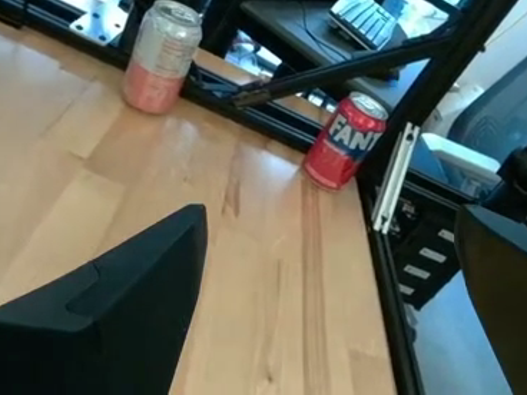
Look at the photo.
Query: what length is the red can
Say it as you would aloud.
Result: Twelve centimetres.
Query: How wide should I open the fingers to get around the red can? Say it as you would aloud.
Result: Six centimetres.
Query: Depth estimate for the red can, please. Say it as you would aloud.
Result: Fifty-six centimetres.
